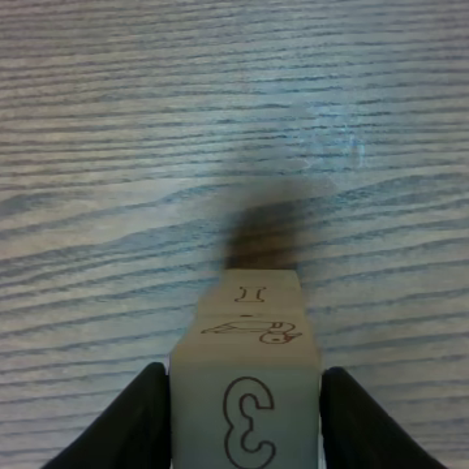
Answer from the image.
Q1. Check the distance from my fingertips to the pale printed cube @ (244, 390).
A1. Approx. 1.1 cm

